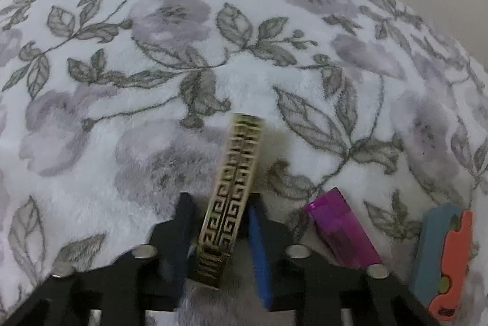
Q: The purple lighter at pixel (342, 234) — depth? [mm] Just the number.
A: 110
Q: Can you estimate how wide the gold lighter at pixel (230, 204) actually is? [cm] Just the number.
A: 1.5
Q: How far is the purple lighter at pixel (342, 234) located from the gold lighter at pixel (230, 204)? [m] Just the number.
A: 0.057
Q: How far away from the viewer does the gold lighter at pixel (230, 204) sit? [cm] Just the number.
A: 10.7
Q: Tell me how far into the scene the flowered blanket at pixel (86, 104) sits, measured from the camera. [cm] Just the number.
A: 14.6
